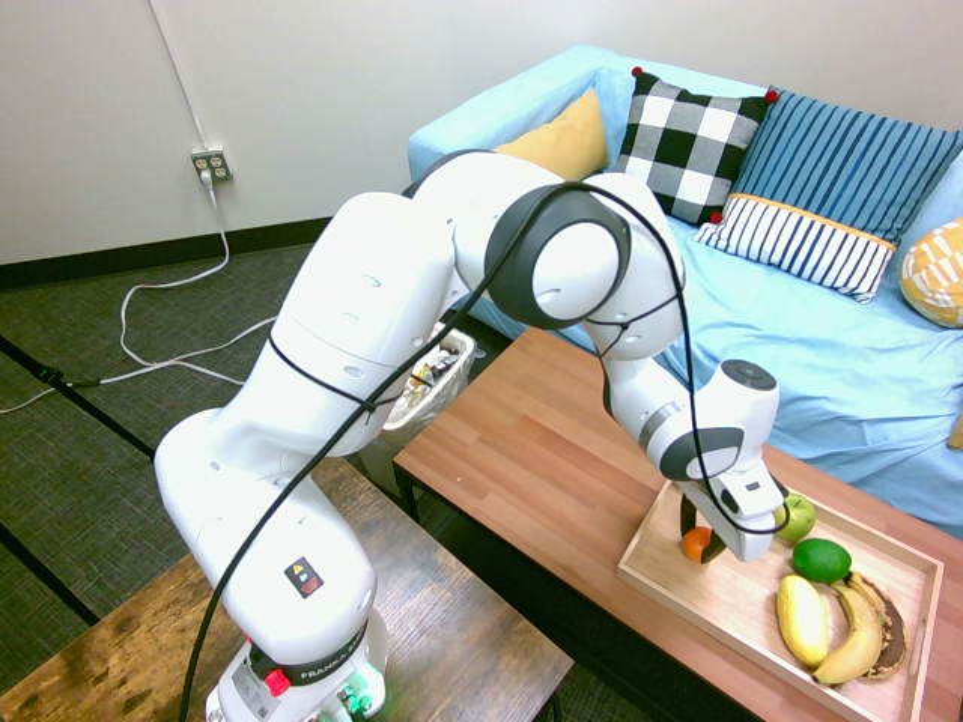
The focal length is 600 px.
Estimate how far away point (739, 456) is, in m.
0.706
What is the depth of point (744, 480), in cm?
76.5
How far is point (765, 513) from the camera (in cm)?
75.0
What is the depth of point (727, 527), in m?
0.803
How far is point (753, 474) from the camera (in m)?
0.771
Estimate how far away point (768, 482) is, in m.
0.768
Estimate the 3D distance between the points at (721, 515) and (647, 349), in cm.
38.5
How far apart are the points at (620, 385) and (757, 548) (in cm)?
27.8
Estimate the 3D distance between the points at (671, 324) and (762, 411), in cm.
26.5
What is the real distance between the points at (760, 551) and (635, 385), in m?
0.273
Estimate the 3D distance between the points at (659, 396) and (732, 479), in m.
0.153
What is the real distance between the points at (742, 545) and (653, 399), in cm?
23.3
